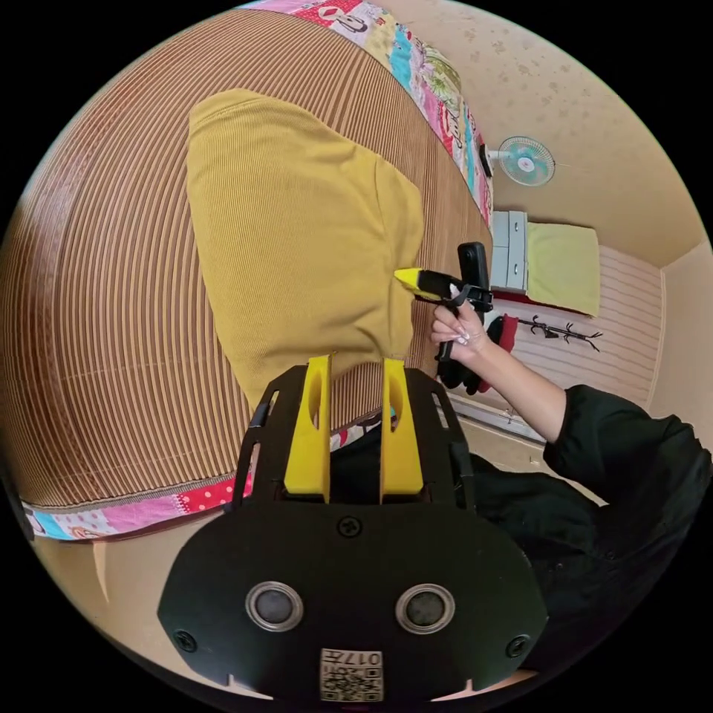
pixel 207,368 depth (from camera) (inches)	7.0
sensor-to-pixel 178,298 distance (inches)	5.6
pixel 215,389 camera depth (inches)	7.4
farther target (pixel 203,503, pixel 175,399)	pixel 203,503
